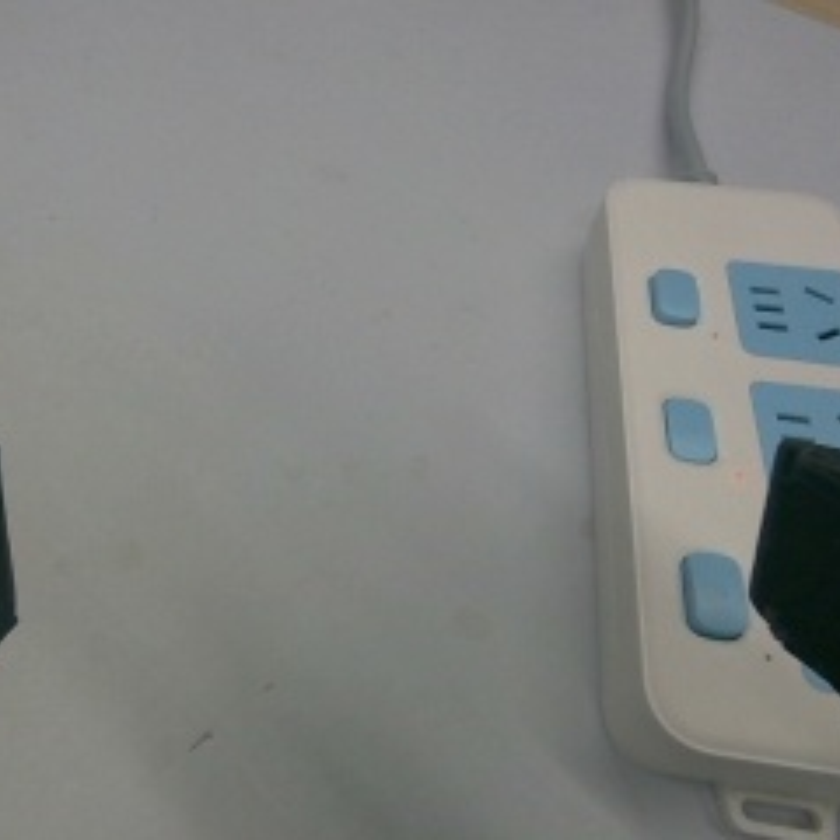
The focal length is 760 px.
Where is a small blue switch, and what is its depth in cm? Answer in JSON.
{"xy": [715, 603], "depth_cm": 15.8}
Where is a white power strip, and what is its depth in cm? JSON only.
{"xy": [740, 358], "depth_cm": 19.4}
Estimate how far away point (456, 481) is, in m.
0.209
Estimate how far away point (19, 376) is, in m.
0.230
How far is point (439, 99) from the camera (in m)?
0.302
